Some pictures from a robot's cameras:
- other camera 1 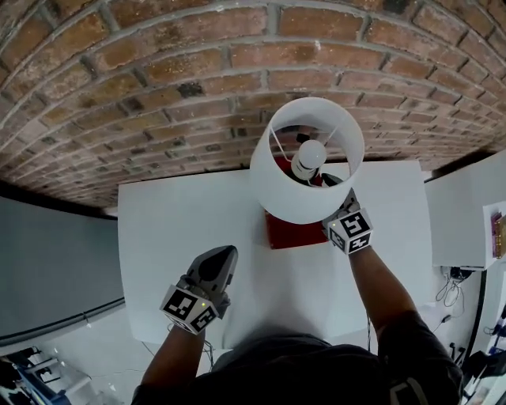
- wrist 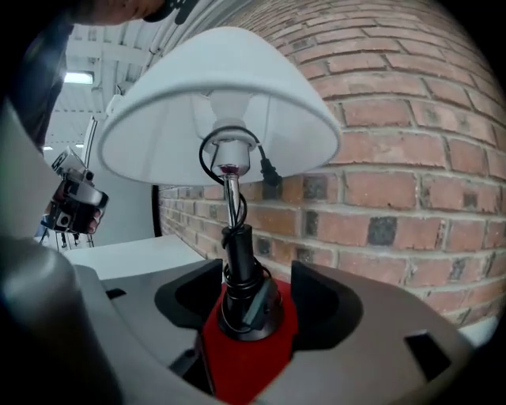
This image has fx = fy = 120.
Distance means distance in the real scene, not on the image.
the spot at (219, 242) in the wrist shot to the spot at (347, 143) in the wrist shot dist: 380 mm.
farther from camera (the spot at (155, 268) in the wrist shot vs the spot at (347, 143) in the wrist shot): The spot at (155, 268) in the wrist shot.
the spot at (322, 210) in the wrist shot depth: 176 mm.
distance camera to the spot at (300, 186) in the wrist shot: 197 mm.
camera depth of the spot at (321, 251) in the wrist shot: 177 mm.
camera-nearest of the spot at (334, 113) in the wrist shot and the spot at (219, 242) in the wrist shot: The spot at (334, 113) in the wrist shot.
